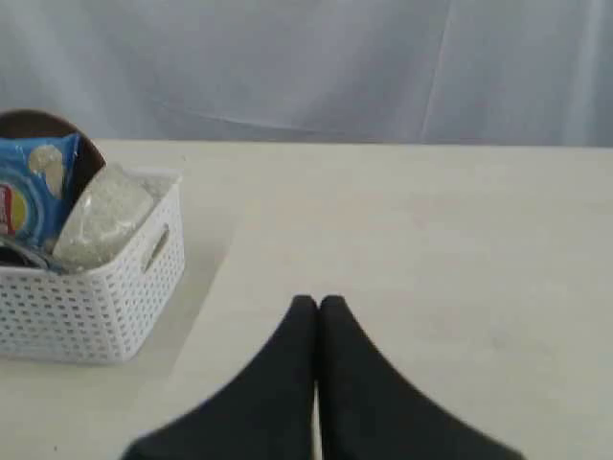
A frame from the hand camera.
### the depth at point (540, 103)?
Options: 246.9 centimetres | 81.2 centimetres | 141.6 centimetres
81.2 centimetres

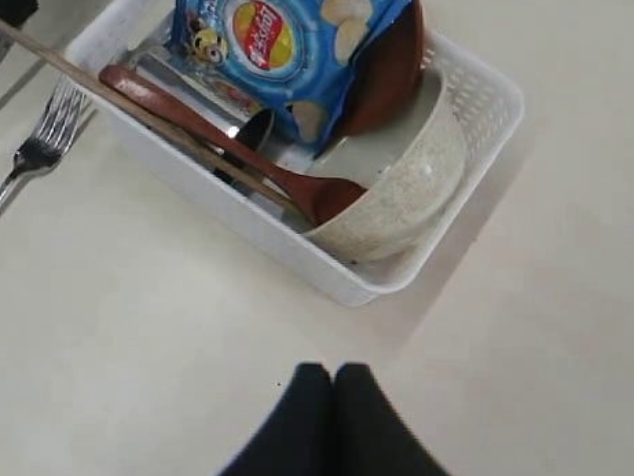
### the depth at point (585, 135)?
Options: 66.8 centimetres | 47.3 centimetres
47.3 centimetres

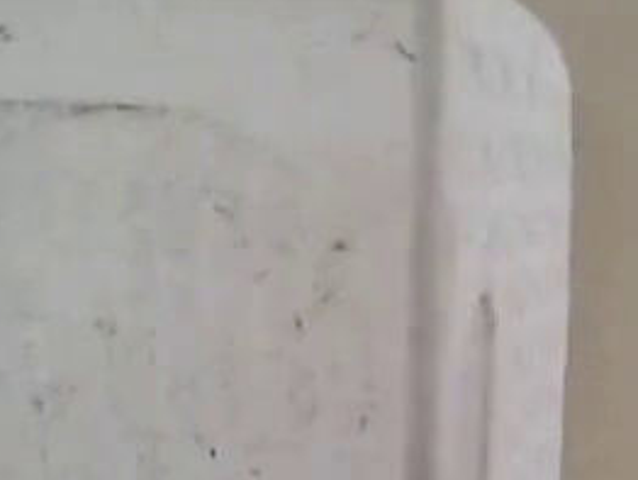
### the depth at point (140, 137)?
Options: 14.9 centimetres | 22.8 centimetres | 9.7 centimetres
22.8 centimetres

